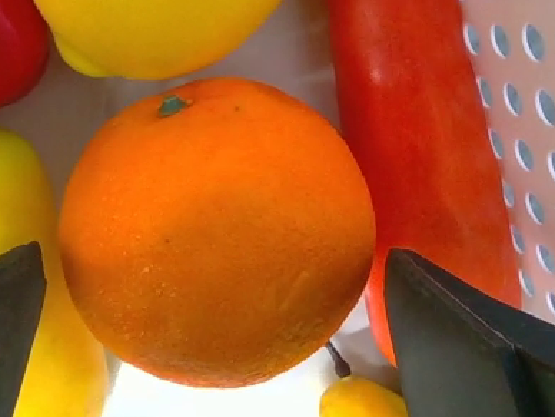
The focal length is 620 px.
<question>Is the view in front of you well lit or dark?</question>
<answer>Well lit</answer>
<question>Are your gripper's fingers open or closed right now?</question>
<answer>They are open, with one at each side of the view.</answer>
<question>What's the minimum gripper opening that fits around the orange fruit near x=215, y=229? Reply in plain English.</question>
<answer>The orange fruit near x=215, y=229 is approximately 71 mm in width.</answer>
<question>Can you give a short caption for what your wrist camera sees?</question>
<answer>A close-up of an orange among other colourful produce in a pale basket with round holes, with dark gripper fingers on either side.</answer>
